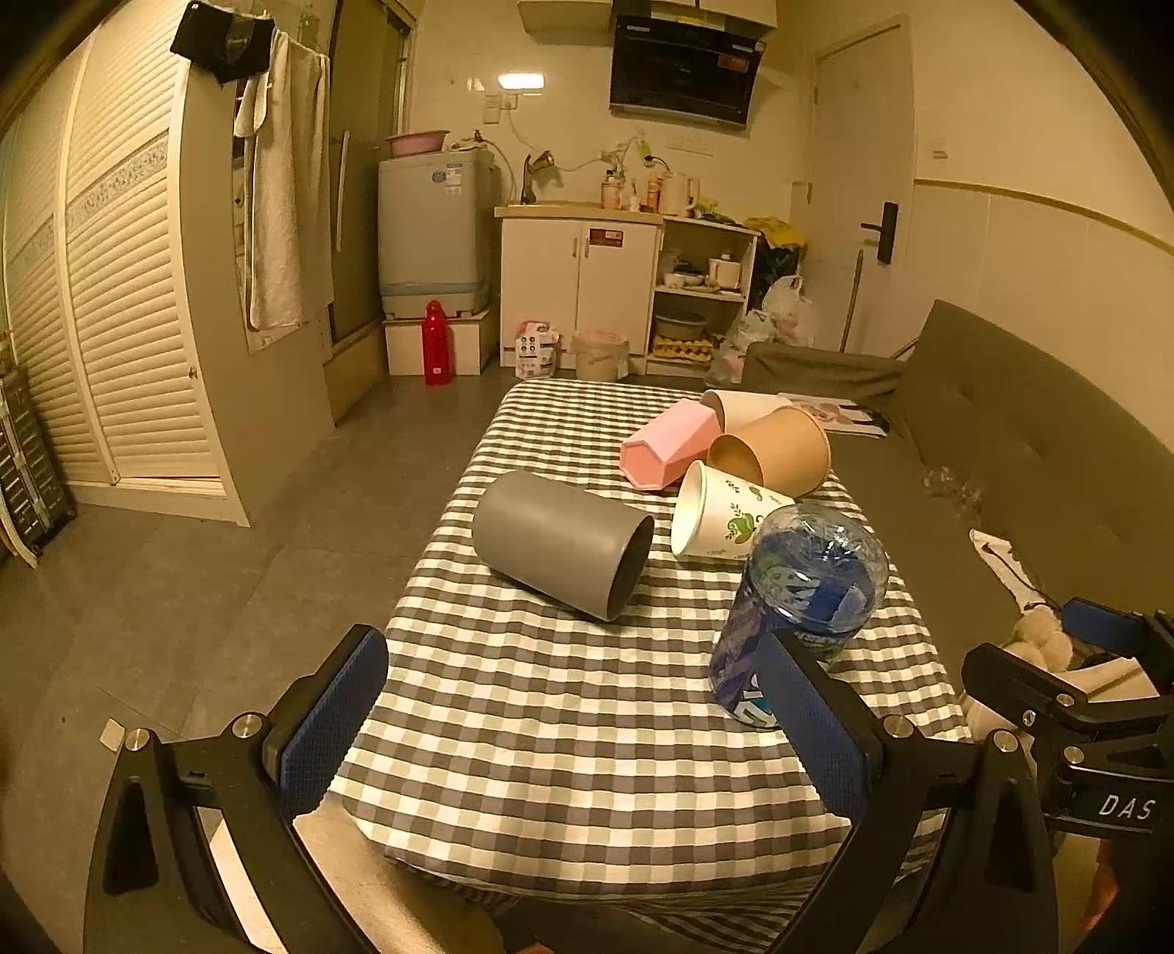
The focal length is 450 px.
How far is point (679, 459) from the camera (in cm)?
38.3
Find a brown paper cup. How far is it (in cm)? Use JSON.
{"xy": [775, 452], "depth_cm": 34.2}
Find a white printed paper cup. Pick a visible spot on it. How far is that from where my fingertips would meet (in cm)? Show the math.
Where the fingertips would meet: pixel (568, 619), depth ≈ 13.1 cm
White printed paper cup: pixel (723, 514), depth ≈ 29.0 cm
Ahead = object depth - fingertip depth = 29.0 - 13.1 = 15.9 cm
Right of the fingertips ≈ 10.3 cm
Down from the fingertips ≈ -2.6 cm
Straight-line distance = √(ahead² + right² + down²) = √(15.9² + 10.3² + (-2.6)²) = 19.1 cm
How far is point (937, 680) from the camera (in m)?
0.220
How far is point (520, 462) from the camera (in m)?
0.432
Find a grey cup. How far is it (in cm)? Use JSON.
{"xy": [562, 544], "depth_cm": 25.4}
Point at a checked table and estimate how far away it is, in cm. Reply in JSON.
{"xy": [551, 698], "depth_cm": 23.0}
